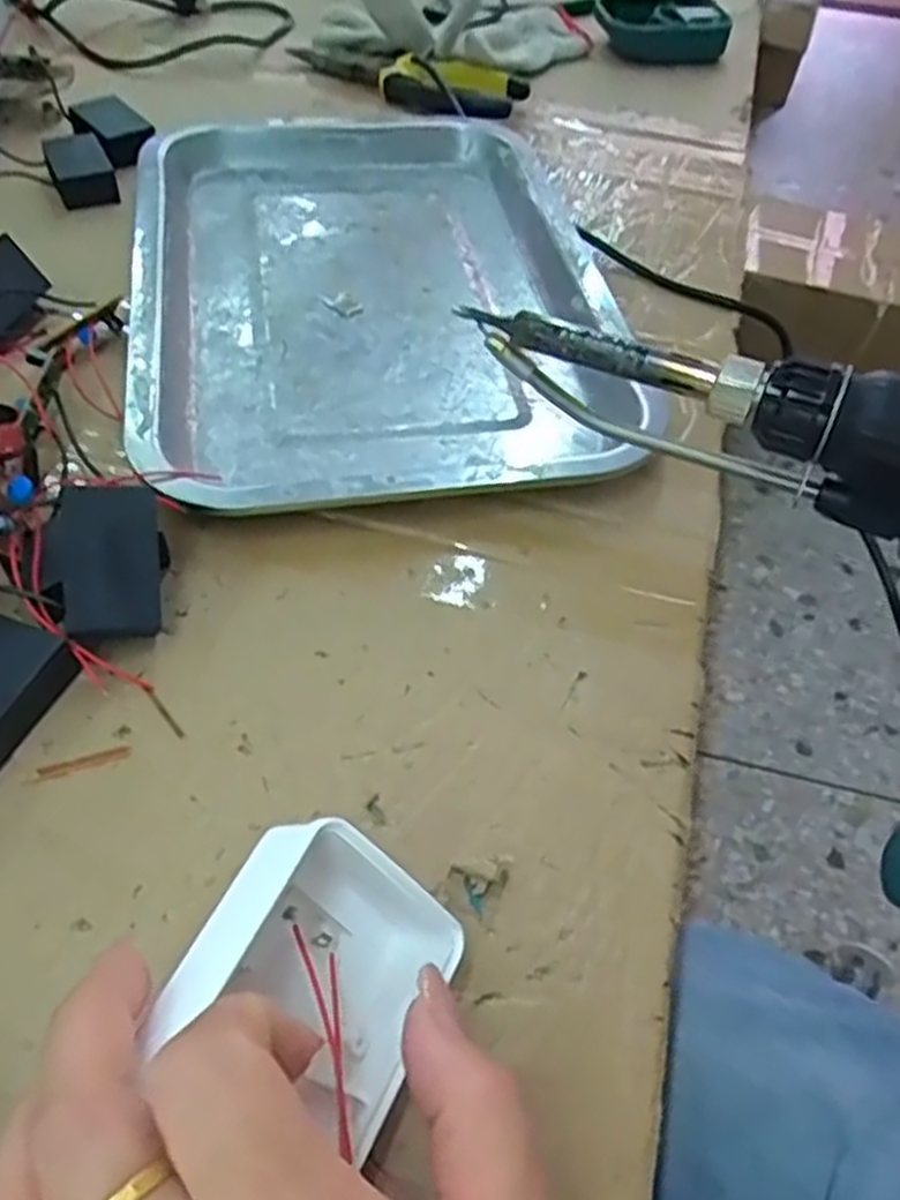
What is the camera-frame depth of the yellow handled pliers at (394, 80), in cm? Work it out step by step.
Edges: (290, 53), (529, 86)
True size across the line of sight ~ 15.4 cm
Size in pixels = sqrt((529 - 290)**2 + (86 - 53)**2) = 241 px
Focal length ~ 910 px
Depth = focal length * true size / size in pixels = 910 * 15.4 / 241 = 58.1 cm
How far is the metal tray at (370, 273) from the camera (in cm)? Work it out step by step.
Edges: (127, 330), (629, 330)
True size across the line of sight ~ 23.7 cm
Size in pixels = 629 - 127 = 502 px
Depth = focal length * true size / size in pixels = 910 * 23.7 / 502 = 43.0 cm
